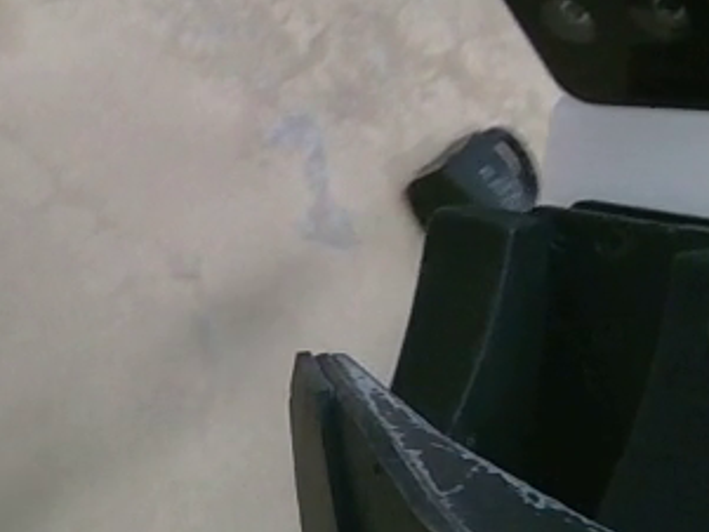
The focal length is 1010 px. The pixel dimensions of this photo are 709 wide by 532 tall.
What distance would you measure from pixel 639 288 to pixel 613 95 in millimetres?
38

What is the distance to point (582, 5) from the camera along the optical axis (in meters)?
0.17

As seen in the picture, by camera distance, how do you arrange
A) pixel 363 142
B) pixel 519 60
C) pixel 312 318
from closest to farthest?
1. pixel 312 318
2. pixel 363 142
3. pixel 519 60

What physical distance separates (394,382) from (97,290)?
0.15m

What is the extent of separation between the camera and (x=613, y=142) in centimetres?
18.6

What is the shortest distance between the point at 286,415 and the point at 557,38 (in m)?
0.20

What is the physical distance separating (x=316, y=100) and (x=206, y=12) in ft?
0.20

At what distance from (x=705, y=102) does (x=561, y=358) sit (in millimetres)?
47

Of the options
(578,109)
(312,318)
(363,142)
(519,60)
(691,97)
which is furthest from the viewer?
(519,60)

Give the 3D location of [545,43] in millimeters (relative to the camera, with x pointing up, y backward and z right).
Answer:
(40, -185, 33)

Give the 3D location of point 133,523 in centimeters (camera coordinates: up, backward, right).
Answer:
(-7.4, -29.0, -6.4)

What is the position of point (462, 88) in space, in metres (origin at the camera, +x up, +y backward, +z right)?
(0.085, -0.494, 0.050)

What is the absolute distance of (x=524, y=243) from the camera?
17.2cm

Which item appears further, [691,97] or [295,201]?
[295,201]

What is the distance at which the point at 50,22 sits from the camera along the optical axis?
31.8 centimetres

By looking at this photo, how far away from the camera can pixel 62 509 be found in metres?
0.27

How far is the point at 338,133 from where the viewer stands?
1.354ft

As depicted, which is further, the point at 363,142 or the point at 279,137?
the point at 363,142

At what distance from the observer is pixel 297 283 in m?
0.37

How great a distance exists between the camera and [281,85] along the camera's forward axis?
395 mm

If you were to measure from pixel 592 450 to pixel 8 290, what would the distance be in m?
0.18

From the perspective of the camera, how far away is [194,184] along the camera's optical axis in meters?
0.34

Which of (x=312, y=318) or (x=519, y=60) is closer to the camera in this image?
(x=312, y=318)
